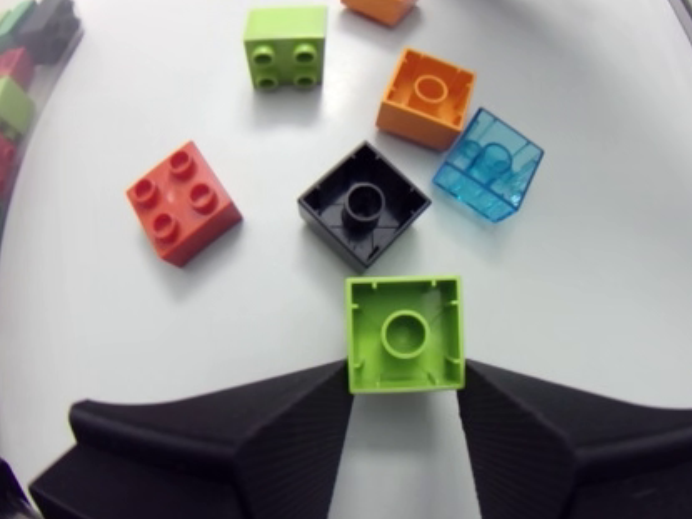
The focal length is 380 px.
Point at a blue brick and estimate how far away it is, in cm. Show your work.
Pixel: (489, 169)
Edge pixels: (455, 143), (526, 191)
Size in the image = √((526 - 455)² + (191 - 143)²) = 86 px
Actual size ≈ 3.2 cm
Depth = focal length × actual size / size in the image = 380 × 3.2 / 86 = 14.1 cm
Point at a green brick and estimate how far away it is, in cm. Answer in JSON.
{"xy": [284, 35], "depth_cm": 11.5}
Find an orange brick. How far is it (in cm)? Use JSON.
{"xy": [429, 89], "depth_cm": 14.0}
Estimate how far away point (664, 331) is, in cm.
16.7
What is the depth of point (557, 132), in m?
0.17
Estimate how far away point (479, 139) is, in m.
0.14
